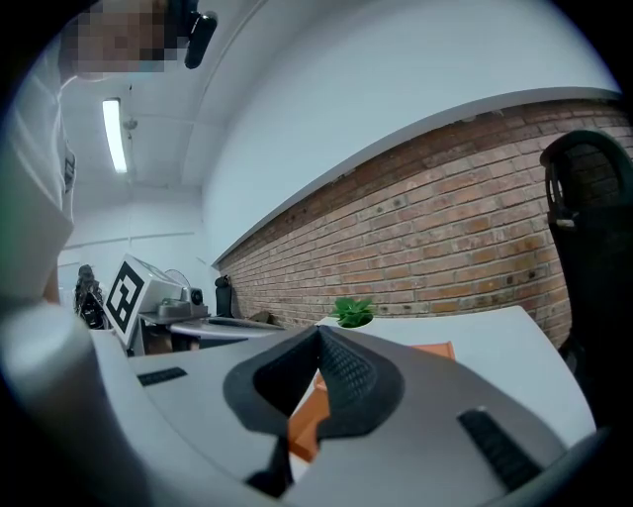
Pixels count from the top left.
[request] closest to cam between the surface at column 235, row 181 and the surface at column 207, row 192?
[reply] The surface at column 235, row 181
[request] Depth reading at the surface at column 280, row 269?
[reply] 1.2 m
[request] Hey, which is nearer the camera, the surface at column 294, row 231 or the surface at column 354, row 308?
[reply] The surface at column 354, row 308
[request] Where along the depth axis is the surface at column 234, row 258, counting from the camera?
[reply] 1.9 m
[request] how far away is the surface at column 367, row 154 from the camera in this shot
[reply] 0.6 m
